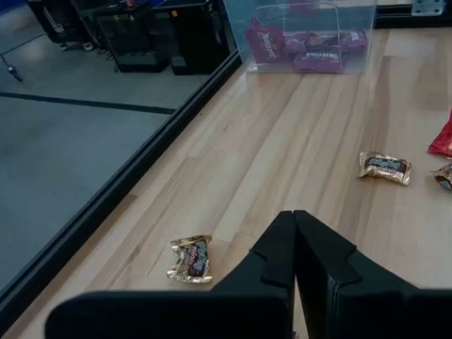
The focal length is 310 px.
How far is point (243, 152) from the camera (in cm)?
38.8
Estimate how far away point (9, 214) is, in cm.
171.6
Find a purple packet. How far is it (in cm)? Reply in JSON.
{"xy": [265, 37], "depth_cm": 48.8}
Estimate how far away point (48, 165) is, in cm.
200.1
